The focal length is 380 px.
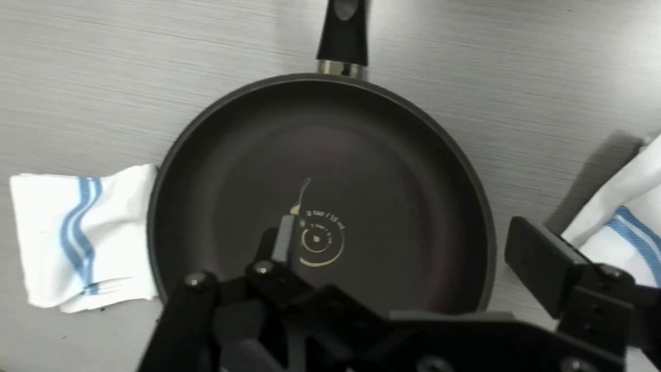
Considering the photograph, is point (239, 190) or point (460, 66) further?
point (239, 190)

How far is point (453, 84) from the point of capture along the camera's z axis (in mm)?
360

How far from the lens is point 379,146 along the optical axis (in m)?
0.377

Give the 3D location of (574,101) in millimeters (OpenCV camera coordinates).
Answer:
(222, -79, 347)

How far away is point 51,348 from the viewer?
0.486 metres

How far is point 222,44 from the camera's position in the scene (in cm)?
38.5

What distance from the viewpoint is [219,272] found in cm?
42.5

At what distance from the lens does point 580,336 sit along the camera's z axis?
0.084 metres

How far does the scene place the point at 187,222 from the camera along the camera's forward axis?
0.404m

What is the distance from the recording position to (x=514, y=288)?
384mm

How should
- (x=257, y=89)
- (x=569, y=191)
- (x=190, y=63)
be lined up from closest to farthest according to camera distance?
(x=257, y=89)
(x=569, y=191)
(x=190, y=63)

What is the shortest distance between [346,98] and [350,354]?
0.937 feet

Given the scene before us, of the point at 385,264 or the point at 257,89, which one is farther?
the point at 385,264

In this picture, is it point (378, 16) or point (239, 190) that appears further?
point (239, 190)

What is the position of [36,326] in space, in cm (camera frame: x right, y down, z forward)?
(-37.5, 17.8, 48.3)

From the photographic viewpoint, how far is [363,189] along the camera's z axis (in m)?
0.391

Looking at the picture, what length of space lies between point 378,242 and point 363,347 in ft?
1.064

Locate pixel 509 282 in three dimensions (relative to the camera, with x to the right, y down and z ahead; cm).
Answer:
(18.1, 9.7, 38.3)

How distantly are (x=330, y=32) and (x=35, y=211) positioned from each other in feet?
1.217

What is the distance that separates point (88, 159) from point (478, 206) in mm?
418

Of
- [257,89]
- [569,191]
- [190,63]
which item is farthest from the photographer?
[190,63]

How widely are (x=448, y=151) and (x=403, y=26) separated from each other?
0.132 metres

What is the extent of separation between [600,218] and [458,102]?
0.170m
